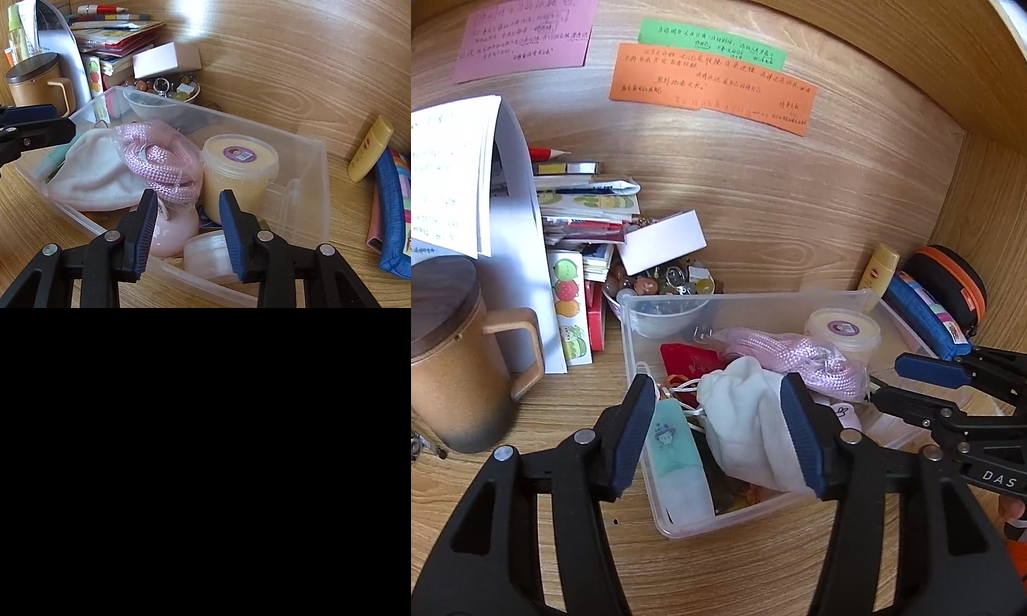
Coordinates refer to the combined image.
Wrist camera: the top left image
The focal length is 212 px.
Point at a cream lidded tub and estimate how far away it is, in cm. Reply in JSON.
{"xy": [239, 170], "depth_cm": 15.6}
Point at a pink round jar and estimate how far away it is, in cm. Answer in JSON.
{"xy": [173, 235], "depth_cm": 15.4}
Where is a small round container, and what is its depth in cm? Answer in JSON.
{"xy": [207, 254], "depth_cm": 12.4}
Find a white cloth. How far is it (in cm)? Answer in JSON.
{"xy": [98, 173], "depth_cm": 14.7}
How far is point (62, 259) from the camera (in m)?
0.063
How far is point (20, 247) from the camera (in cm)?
15.7
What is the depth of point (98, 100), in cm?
23.5
